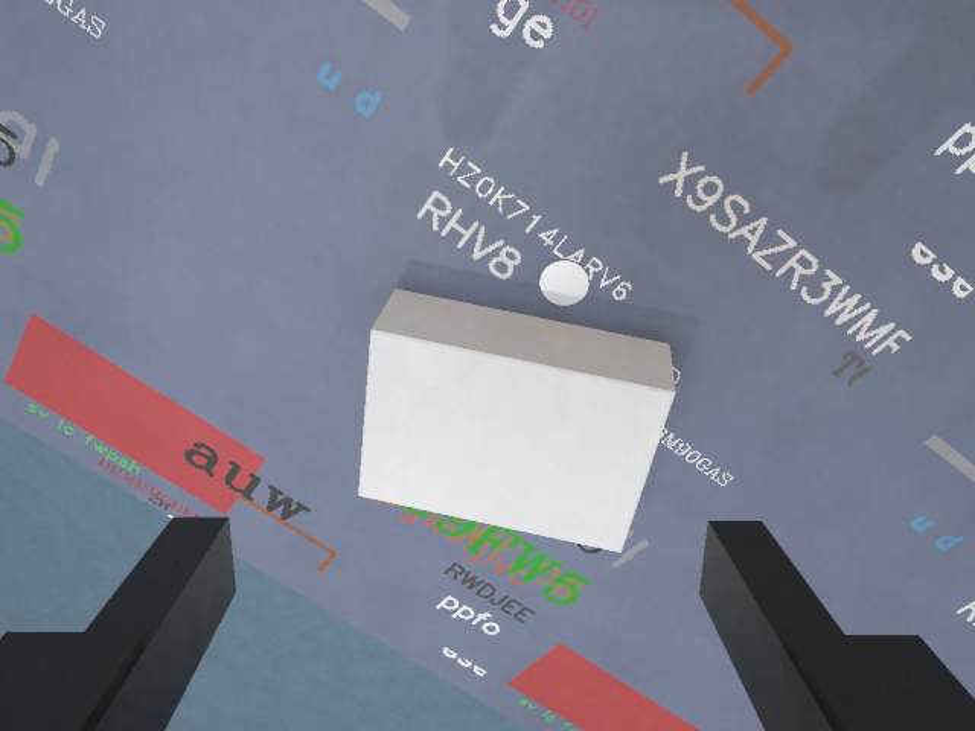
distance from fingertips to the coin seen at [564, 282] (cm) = 13.8
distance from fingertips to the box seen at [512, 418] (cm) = 10.9
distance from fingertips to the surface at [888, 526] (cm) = 23.0
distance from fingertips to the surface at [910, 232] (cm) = 19.1
